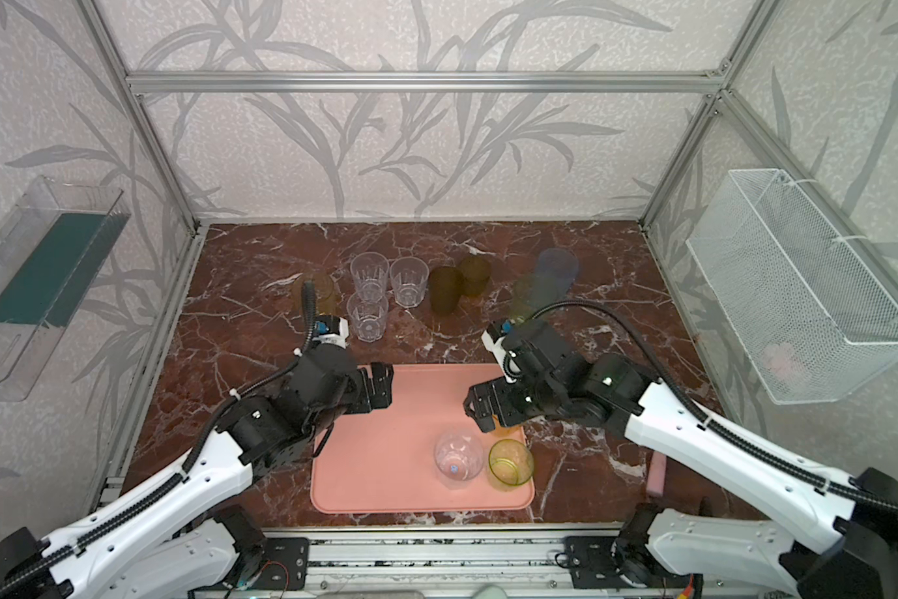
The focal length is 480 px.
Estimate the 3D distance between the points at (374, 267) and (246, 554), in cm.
61.3
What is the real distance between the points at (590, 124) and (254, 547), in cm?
103.1
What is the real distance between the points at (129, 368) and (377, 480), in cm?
58.6
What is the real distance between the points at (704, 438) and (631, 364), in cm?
10.1
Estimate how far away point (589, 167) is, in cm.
117.2
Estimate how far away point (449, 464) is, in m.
0.845
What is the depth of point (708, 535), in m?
0.568
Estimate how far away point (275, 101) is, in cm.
102.2
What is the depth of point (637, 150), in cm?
113.2
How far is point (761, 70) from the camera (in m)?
0.900
